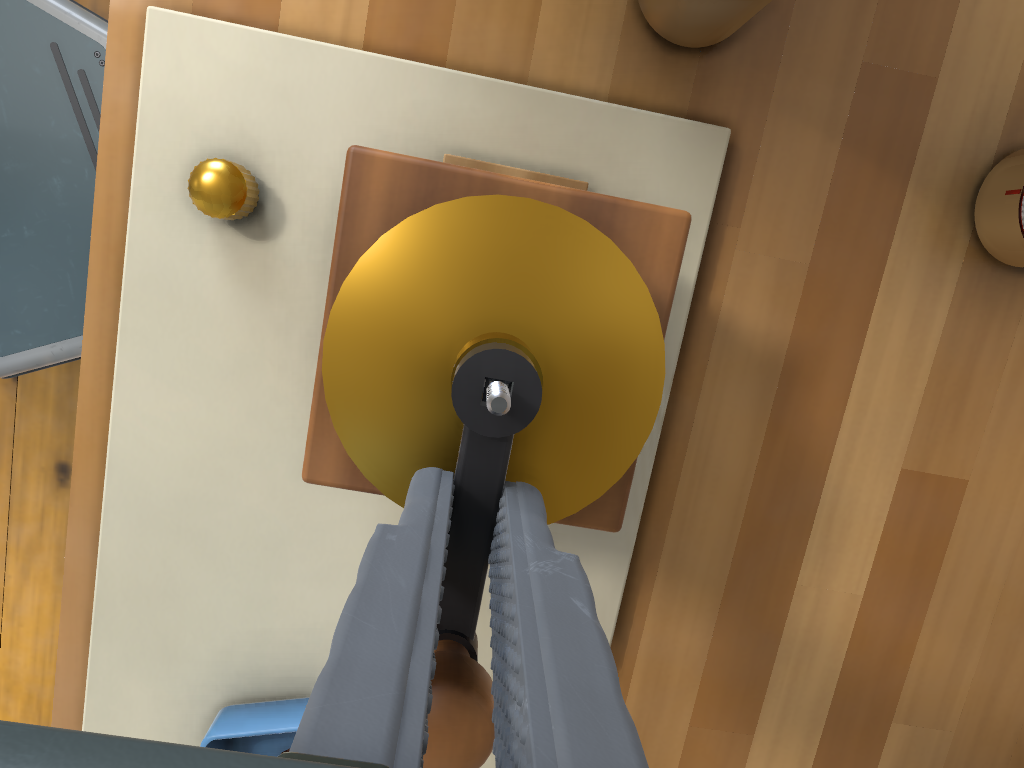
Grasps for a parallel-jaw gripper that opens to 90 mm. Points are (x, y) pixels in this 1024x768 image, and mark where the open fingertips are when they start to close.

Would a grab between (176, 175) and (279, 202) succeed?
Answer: Yes

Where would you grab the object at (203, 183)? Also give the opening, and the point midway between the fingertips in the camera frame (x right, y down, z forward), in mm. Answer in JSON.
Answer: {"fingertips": [[220, 241], [236, 138]], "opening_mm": 49, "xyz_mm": [-134, -91, 335]}

